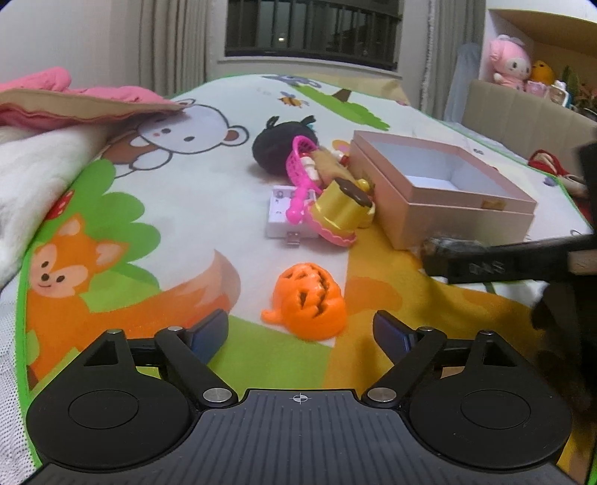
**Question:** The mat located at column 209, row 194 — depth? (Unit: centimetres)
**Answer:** 31.0

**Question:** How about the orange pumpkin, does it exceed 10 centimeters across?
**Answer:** no

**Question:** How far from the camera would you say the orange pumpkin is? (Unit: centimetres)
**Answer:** 16.1

